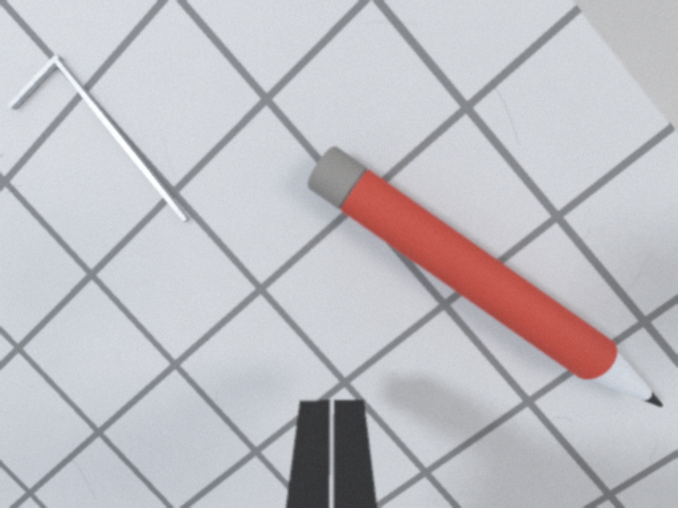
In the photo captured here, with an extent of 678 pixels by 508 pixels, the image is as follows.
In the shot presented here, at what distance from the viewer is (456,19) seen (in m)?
0.122

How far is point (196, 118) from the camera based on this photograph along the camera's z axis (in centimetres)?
13.5

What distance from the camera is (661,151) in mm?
122

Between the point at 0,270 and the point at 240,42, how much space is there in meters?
0.142

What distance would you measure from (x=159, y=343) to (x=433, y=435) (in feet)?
0.401

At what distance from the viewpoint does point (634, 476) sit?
14.0cm

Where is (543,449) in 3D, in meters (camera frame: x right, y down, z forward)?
(0.083, 0.079, 0.142)

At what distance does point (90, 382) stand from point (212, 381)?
0.186 feet

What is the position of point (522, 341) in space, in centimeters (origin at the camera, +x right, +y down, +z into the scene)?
(7.1, 3.4, 13.6)

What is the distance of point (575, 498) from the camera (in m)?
0.144

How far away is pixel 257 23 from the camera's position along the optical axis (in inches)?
5.04

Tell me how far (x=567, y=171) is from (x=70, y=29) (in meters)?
0.194

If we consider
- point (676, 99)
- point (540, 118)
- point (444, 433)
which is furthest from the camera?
point (676, 99)

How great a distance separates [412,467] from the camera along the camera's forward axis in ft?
0.486

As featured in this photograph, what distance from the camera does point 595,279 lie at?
0.130 m

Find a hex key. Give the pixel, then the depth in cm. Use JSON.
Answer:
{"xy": [60, 64], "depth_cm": 13.4}

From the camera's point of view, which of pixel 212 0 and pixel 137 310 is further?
pixel 137 310

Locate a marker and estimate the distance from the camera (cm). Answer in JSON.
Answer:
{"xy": [473, 273], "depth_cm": 11.6}

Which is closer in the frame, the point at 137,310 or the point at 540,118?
the point at 540,118
